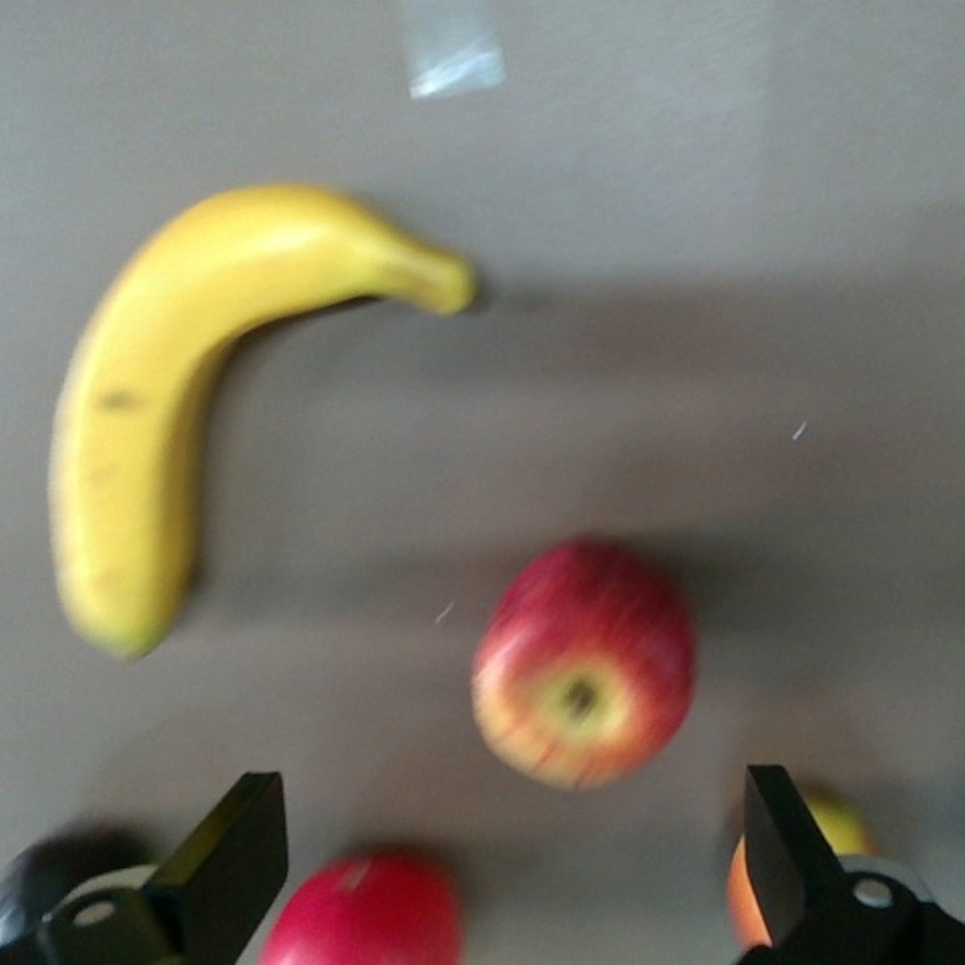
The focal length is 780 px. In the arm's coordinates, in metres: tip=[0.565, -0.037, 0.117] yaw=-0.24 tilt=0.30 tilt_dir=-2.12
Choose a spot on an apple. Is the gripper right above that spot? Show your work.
Apple: at (584, 688)
Where the gripper would land: (557, 609)
Error right in the image ~ 0.009 m
Error up in the image ~ -0.019 m
Image right, in the arm's axes = (cos(yaw), sin(yaw)) = (cos(-0.24), sin(-0.24)) = (0.971, -0.238)
Image up, in the arm's axes = (-sin(yaw), cos(yaw)) = (0.238, 0.971)
Move = error right * image right + error up * image up = 0.009 * (0.971, -0.238) + (-0.019) * (0.238, 0.971) = (0.004, -0.021) m
Goal = tip + move = (0.565, -0.037) + (0.004, -0.021) = (0.569, -0.058) m
Distance to move = sqrt(0.004**2 + (-0.021)**2) = 0.021 m
Lined up (within 0.02 m)? 0.021 >= 0.02, so no
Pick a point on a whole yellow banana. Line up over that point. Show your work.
Whole yellow banana: at (161, 382)
Where the gripper would land: (557, 609)
Error right in the image ~ -0.119 m
Error up in the image ~ 0.066 m
Image right, in the arm's axes = (cos(yaw), sin(yaw)) = (cos(-0.24), sin(-0.24)) = (0.971, -0.238)
Image up, in the arm's axes = (-sin(yaw), cos(yaw)) = (0.238, 0.971)
Move = error right * image right + error up * image up = -0.119 * (0.971, -0.238) + 0.066 * (0.238, 0.971) = (-0.100, 0.092) m
Goal = tip + move = (0.565, -0.037) + (-0.100, 0.092) = (0.465, 0.055) m
Distance to move = sqrt((-0.100)**2 + 0.092**2) = 0.136 m
Lined up before moving (within 0.02 m)? 0.136 >= 0.02, so no
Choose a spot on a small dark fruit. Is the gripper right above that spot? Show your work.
Small dark fruit: at (53, 875)
Where the gripper would land: (557, 609)
Error right in the image ~ -0.209 m
Error up in the image ~ -0.136 m
Image right, in the arm's axes = (cos(yaw), sin(yaw)) = (cos(-0.24), sin(-0.24)) = (0.971, -0.238)
Image up, in the arm's axes = (-sin(yaw), cos(yaw)) = (0.238, 0.971)
Move = error right * image right + error up * image up = -0.209 * (0.971, -0.238) + (-0.136) * (0.238, 0.971) = (-0.235, -0.082) m
Goal = tip + move = (0.565, -0.037) + (-0.235, -0.082) = (0.330, -0.119) m
Distance to move = sqrt((-0.235)**2 + (-0.082)**2) = 0.249 m
Lined up (within 0.02 m)? 0.249 >= 0.02, so no
